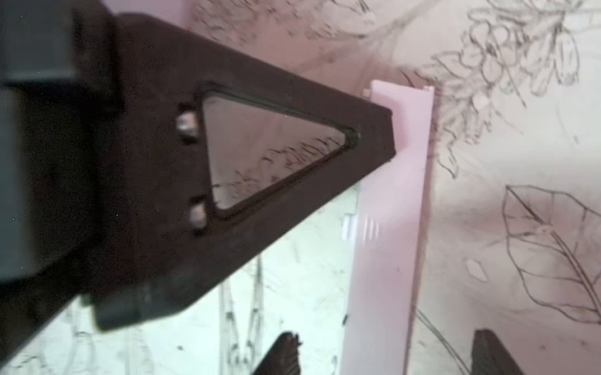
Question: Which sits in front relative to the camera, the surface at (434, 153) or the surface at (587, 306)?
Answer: The surface at (587, 306).

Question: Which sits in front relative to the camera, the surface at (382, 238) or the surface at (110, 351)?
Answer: The surface at (382, 238).

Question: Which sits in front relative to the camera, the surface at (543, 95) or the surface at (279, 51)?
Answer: The surface at (543, 95).

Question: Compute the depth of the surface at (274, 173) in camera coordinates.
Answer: Its depth is about 0.174 meters.

